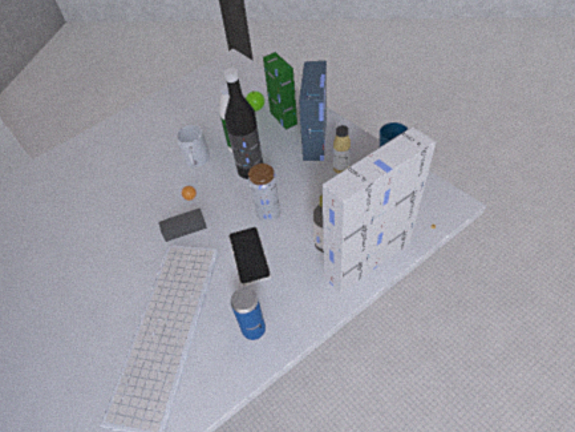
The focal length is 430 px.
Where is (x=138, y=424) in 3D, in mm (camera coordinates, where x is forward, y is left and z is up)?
(771, 282, -396)

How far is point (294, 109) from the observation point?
1257 millimetres

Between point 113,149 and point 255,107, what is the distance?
18.04 inches

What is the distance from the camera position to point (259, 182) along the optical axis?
97.0 cm

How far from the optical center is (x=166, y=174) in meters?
1.220

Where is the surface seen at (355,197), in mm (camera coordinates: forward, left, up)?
(719, -109, 29)

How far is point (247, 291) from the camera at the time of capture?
0.805 metres

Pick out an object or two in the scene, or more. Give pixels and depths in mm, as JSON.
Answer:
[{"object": "mug", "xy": [195, 148], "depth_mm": 1179}, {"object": "phone", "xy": [250, 257], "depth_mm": 1007}, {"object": "box", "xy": [280, 89], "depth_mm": 1193}]

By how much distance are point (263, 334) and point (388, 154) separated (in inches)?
16.90

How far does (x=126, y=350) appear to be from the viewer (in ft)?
2.908

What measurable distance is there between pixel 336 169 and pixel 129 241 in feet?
1.868

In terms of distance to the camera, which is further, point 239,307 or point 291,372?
point 291,372

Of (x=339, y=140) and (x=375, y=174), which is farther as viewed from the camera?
(x=339, y=140)

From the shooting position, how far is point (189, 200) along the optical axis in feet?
3.715

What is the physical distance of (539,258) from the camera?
2.043m

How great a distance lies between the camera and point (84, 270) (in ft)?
3.376

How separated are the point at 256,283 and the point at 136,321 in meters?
0.285

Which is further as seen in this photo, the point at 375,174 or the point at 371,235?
the point at 371,235
